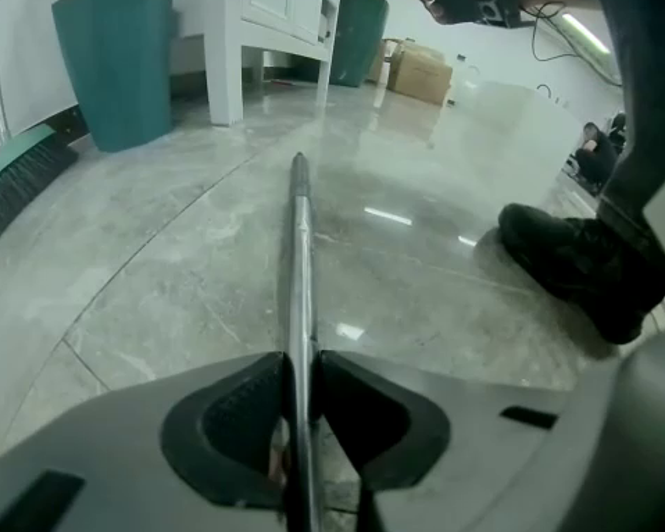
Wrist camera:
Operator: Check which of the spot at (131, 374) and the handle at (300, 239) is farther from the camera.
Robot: The handle at (300, 239)
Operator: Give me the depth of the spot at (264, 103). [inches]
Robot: About 20.6 inches
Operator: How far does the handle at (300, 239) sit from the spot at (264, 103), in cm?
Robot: About 64.4 centimeters
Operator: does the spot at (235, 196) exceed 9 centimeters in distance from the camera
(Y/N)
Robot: Y
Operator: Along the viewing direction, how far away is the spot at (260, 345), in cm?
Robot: About 10.8 centimeters
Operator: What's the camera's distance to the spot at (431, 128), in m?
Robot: About 0.664 meters
